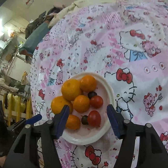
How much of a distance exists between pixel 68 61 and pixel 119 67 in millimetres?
193

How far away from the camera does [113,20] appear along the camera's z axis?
0.249m

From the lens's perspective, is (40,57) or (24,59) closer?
(40,57)

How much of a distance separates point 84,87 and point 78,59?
123 mm

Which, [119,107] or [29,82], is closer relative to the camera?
[119,107]

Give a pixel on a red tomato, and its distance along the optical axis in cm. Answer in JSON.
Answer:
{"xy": [94, 118], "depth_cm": 15.8}

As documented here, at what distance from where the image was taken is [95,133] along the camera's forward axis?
151 mm

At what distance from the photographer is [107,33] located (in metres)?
0.253

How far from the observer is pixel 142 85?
0.132 m

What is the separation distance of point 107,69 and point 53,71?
23.8 cm

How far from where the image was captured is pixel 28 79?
1.646 m

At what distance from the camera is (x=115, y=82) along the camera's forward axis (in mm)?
177

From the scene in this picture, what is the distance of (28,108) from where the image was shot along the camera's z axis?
1.204 meters

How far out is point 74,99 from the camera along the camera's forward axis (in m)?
0.205

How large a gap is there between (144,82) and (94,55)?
0.172m

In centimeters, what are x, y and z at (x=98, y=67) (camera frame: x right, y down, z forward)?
(4.2, -4.6, 22.1)

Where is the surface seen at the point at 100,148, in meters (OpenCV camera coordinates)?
(0.036, 0.150, 0.139)

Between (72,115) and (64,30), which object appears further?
(64,30)
